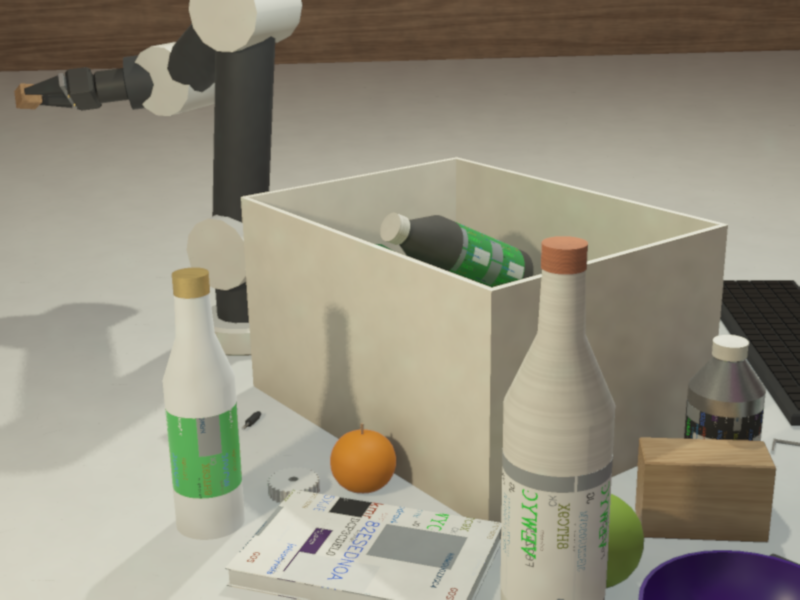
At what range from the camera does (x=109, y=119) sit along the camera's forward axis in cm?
289.0

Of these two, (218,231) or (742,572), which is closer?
(742,572)

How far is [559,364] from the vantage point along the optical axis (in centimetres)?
73.0

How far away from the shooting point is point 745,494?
3.018ft

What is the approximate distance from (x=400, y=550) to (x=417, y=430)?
0.455ft

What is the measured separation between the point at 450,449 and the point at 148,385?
1.446 ft

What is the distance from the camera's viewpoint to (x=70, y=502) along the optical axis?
3.336 ft

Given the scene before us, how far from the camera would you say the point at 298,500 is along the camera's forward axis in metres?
0.981

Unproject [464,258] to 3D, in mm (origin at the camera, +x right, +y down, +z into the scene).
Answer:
(66, -43, 1142)

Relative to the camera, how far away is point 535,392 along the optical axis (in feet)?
2.411

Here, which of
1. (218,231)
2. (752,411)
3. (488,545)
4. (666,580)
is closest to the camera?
(666,580)

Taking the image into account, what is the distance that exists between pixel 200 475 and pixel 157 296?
2.184ft

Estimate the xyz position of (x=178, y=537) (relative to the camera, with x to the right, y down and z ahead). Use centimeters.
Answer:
(-19.1, 20.5, 95.7)

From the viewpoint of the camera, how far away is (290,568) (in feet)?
2.887

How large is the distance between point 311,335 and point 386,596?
352mm

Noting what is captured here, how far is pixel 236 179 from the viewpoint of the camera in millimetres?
1287

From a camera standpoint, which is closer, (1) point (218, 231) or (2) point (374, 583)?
(2) point (374, 583)
